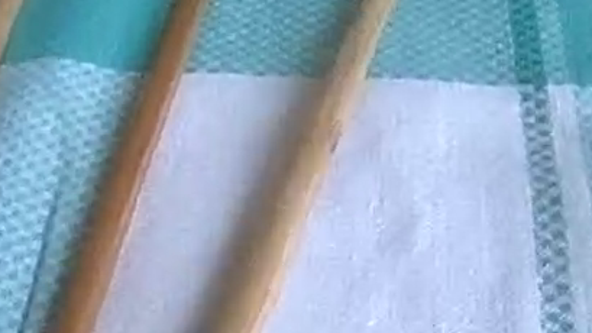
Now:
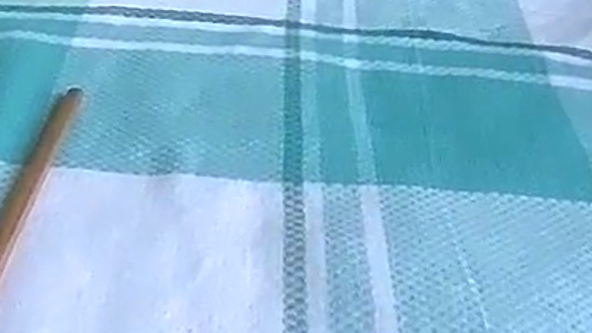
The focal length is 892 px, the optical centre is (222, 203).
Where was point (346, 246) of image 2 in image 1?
out of view
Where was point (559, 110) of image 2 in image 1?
out of view
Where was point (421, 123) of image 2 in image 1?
out of view
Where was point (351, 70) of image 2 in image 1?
out of view
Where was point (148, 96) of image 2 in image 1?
out of view
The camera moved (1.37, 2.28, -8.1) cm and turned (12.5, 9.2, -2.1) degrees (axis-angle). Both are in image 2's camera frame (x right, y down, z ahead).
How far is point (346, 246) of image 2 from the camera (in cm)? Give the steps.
In image 1: out of view, so can't triangulate
Estimated depth ≈ 23.9 cm
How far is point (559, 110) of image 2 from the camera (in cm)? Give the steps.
In image 1: out of view, so can't triangulate
Estimated depth ≈ 29.9 cm
